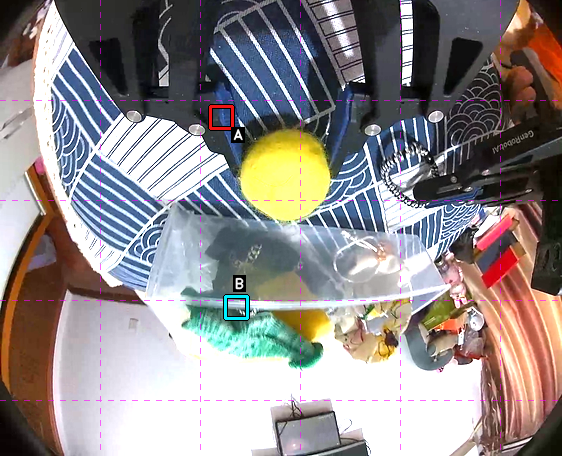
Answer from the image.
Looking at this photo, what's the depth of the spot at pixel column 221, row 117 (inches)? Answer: Maybe 2.7 in.
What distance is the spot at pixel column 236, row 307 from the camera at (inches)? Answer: Depth: 4.4 in.
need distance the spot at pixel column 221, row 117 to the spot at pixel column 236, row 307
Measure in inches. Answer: About 3.8 in apart.
